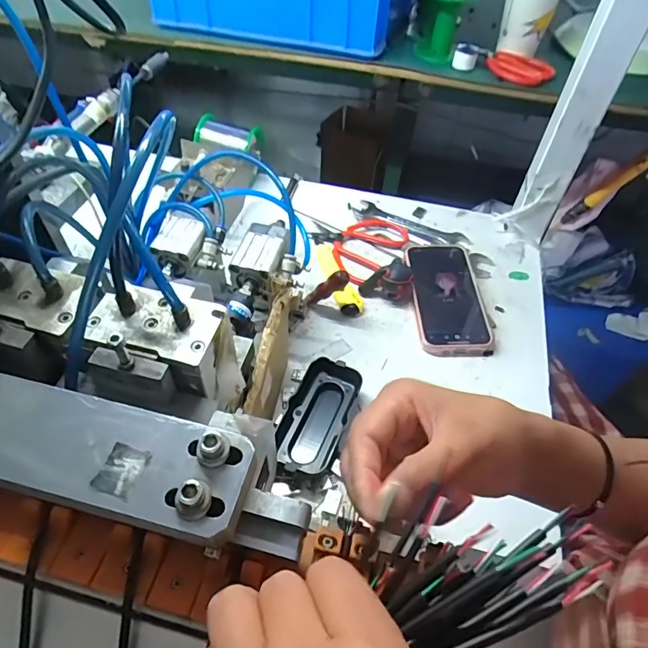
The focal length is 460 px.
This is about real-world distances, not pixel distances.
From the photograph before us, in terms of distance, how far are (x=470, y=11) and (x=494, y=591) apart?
784 millimetres

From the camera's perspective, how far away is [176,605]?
0.708 feet

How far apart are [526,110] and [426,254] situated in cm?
25.2

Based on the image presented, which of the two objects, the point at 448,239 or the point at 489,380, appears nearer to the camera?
the point at 489,380

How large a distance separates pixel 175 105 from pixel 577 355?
76.27 inches

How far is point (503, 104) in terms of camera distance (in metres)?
0.598

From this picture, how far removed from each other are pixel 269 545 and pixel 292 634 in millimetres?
67

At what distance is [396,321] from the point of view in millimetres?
495

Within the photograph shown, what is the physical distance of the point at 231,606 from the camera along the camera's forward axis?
0.148 m

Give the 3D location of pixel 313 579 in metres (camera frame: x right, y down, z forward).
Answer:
(-0.004, 0.089, 0.160)

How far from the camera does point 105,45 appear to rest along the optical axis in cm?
66.2

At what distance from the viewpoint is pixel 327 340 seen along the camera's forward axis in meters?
0.480

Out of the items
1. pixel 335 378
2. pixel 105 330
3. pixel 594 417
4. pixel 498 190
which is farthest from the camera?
pixel 498 190

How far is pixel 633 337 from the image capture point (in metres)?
0.954

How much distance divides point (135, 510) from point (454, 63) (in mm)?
624

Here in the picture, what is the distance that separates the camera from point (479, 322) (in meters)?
0.486

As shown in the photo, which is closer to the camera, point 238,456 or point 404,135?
point 238,456

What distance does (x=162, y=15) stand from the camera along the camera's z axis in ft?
2.027

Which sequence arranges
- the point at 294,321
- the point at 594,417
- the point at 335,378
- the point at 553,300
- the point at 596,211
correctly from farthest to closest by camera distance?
the point at 553,300
the point at 596,211
the point at 594,417
the point at 294,321
the point at 335,378

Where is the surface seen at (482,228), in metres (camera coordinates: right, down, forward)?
(0.209, -0.126, 0.608)

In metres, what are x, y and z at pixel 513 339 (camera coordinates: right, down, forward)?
(0.201, 0.016, 0.489)

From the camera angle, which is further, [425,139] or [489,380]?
[425,139]

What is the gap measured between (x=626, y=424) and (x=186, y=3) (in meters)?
1.164
